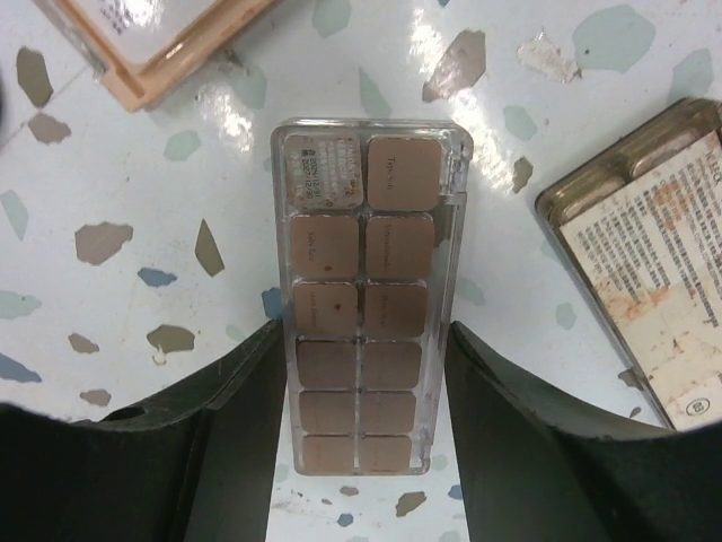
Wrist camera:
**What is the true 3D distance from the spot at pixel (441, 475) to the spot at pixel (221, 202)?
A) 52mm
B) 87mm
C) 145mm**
C)

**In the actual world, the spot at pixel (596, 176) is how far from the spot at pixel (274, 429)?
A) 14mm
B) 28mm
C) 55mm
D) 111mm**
D)

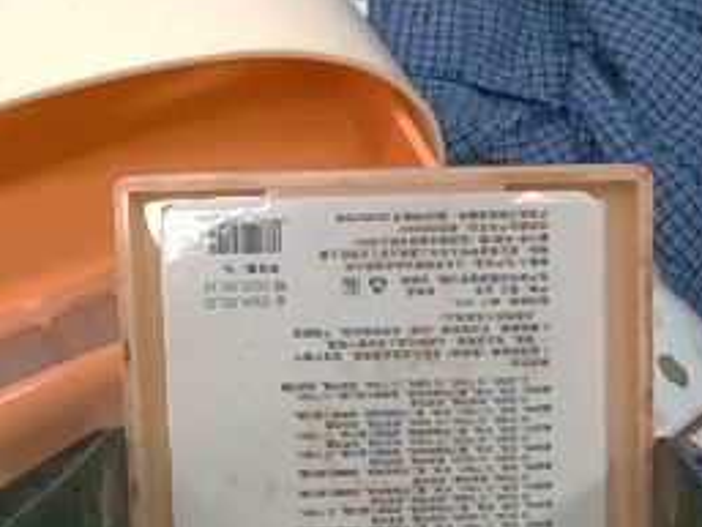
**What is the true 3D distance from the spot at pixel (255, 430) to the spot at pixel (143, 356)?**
19mm.

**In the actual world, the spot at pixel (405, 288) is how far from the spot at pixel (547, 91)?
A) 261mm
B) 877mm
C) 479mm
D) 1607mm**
C)

